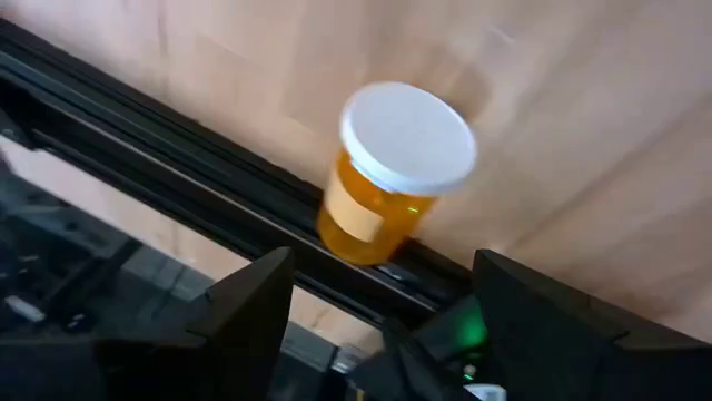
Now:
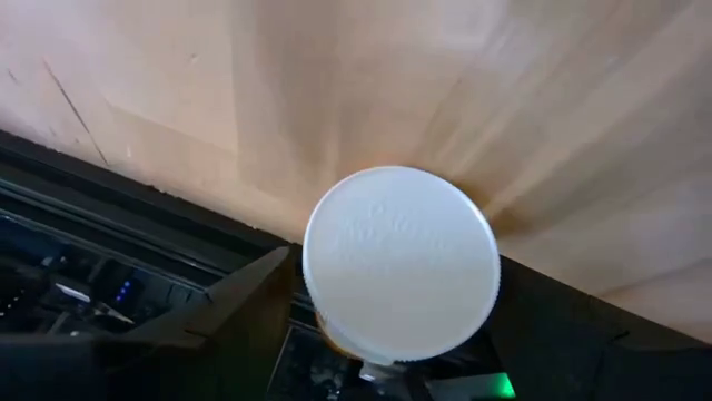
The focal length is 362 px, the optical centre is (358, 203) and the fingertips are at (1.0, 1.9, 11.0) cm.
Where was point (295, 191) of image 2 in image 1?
[323, 118]
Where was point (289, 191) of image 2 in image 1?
[318, 118]
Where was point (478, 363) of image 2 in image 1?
[449, 304]
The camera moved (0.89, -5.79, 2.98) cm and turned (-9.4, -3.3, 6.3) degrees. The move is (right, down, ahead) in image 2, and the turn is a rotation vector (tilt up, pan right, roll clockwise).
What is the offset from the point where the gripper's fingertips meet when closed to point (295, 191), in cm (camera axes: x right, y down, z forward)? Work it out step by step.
Match in image 1: (323, 118)
Lens distortion: small
Without the rotation = (323, 118) rotated by (9.4, 3.3, -6.3) degrees = (330, 56)
Disparity in y = 56 - 191 = -135 px
Pixels from centre = 56 - 203 = -147 px
Depth = (focal length × move down - pixels from centre × move ahead) / disparity = (362 × (-5.79) - (-147) × 2.98) / (-135) = (-2095.98 - (-438.06)) / (-135) = -1657.92 / (-135) = 12.3 cm
Right of the camera = (x - centre x) × depth / focal length = (295 - 358) × 12.3 / 362 = -2.1 cm
Down from the camera = (y - centre y) × depth / focal length = (191 - 203) × 12.3 / 362 = -0.4 cm
Offset = (right, down, depth) - fingertips = (-2.1, -0.4, 12.3) - (1.0, 1.9, 11.0) = (-3.1, -2.3, 1.3) cm
Between the fingers? no
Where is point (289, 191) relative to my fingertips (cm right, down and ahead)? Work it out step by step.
Match in image 1: (318, 118)
Lens distortion: small
Without the rotation = (318, 118) rotated by (9.4, 3.3, -6.3) degrees = (325, 57)
Disparity in y = 57 - 191 = -134 px
Pixels from centre = 57 - 203 = -146 px
Depth = (focal length × move down - pixels from centre × move ahead) / disparity = (362 × (-5.79) - (-146) × 2.98) / (-134) = (-2095.98 - (-435.08)) / (-134) = -1660.9 / (-134) = 12.4 cm
Right of the camera = (x - centre x) × depth / focal length = (289 - 358) × 12.4 / 362 = -2.4 cm
Down from the camera = (y - centre y) × depth / focal length = (191 - 203) × 12.4 / 362 = -0.4 cm
Offset = (right, down, depth) - fingertips = (-2.4, -0.4, 12.4) - (1.0, 1.9, 11.0) = (-3.4, -2.3, 1.4) cm
Between the fingers? no
